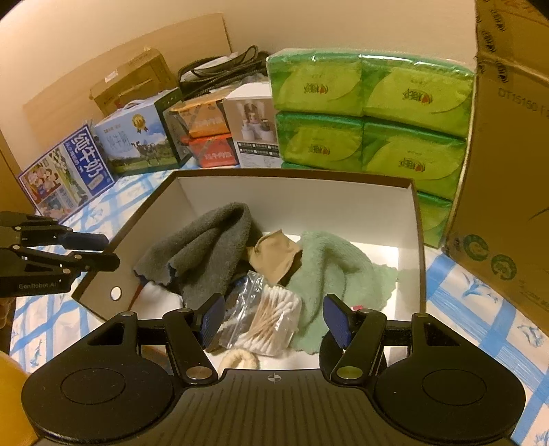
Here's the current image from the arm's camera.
For the mint-green fluffy towel at (329, 264) versus the spot at (106, 86), closer to the camera is the mint-green fluffy towel at (329, 264).
Checking the spot at (208, 281) against the spot at (196, 43), the farther from the camera turns out to be the spot at (196, 43).
In this image, the depth of the spot at (228, 235) is roughly 32.1 cm.
The straight-line distance between the mint-green fluffy towel at (329, 264) and the spot at (106, 86) is 133.9 cm.
